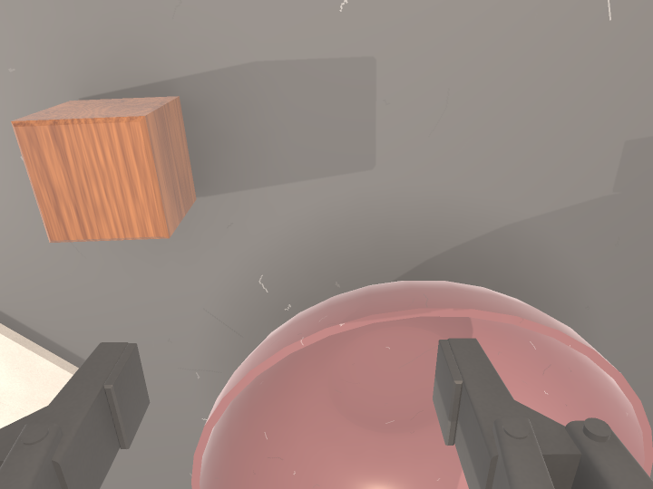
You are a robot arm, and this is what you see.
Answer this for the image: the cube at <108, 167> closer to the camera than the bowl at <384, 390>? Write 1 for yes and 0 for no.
1
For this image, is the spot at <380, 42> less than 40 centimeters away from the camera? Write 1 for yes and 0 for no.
1
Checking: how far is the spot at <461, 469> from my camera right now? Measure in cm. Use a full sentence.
The camera is separated from the spot at <461, 469> by 24.7 centimeters.
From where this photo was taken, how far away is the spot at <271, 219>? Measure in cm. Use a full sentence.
Measured from the camera, the spot at <271, 219> is 20.3 centimeters away.
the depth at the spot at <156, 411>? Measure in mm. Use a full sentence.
The camera sees the spot at <156, 411> at a depth of 250 millimeters.
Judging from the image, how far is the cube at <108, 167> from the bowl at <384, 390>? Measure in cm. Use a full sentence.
Going straight from the cube at <108, 167> to the bowl at <384, 390> covers 16.3 centimeters.
